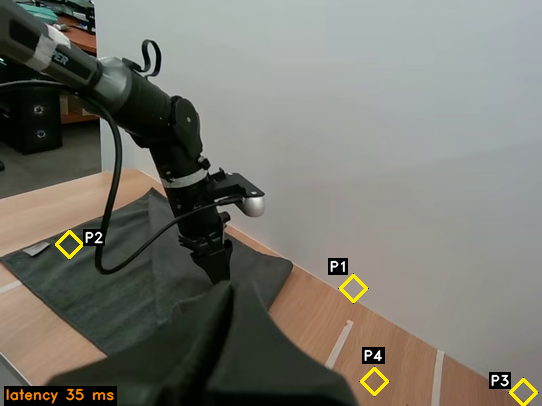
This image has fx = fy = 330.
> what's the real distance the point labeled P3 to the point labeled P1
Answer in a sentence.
The distance separating the point labeled P3 and the point labeled P1 is roughly 0.320 m.
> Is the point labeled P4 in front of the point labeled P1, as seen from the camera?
yes
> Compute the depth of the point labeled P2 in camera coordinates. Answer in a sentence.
The z-distance from the camera to the point labeled P2 is 0.572 m.
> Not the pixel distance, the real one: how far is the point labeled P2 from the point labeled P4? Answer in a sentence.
The point labeled P2 and the point labeled P4 sit about 0.561 m from each other.
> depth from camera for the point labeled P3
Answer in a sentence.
The point labeled P3 appears at a camera distance of 0.548 m.
